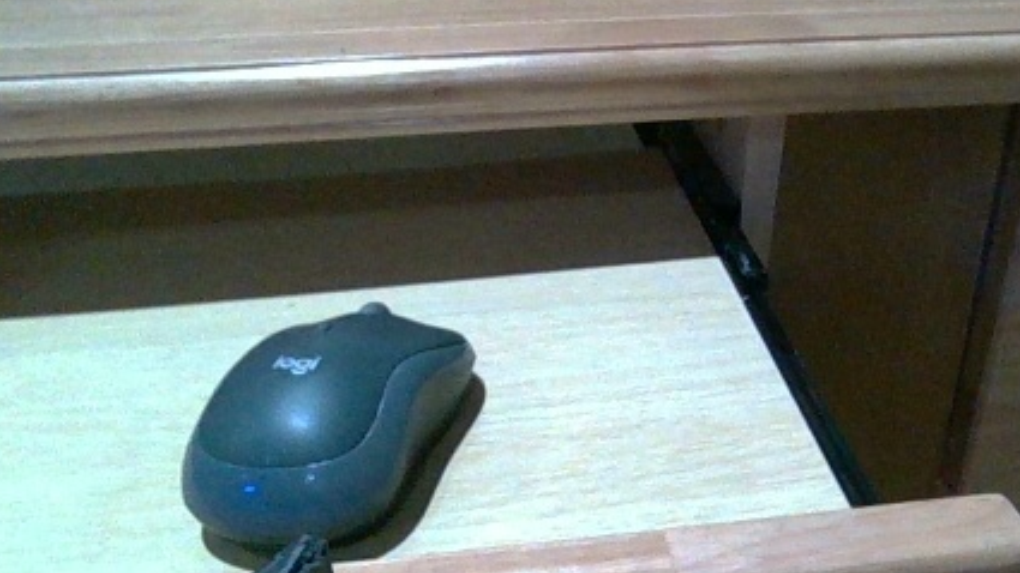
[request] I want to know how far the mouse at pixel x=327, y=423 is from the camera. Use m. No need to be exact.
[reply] Around 0.22 m.
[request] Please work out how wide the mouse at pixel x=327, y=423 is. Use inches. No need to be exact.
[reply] 2 in wide.
